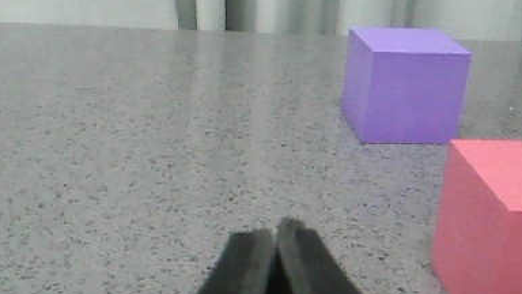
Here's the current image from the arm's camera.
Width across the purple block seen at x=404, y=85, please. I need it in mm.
A grasp on the purple block seen at x=404, y=85 requires a jaw opening of about 78 millimetres.
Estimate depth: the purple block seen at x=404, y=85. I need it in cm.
From the lens, the purple block seen at x=404, y=85 is about 40.0 centimetres away.
